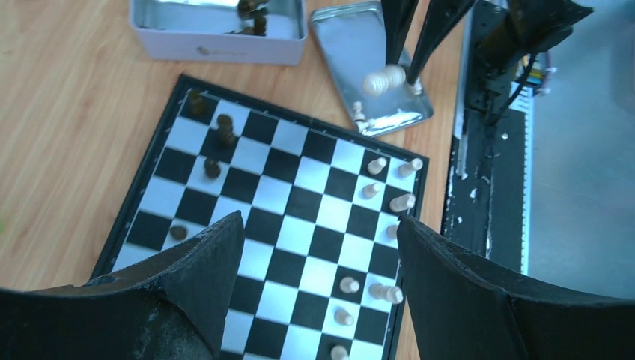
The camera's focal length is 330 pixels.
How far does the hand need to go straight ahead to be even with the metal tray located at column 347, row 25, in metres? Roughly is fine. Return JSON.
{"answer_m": 0.38}
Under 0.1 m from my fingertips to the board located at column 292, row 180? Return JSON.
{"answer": false}
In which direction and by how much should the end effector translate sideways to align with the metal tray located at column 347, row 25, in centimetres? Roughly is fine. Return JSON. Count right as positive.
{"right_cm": 3}
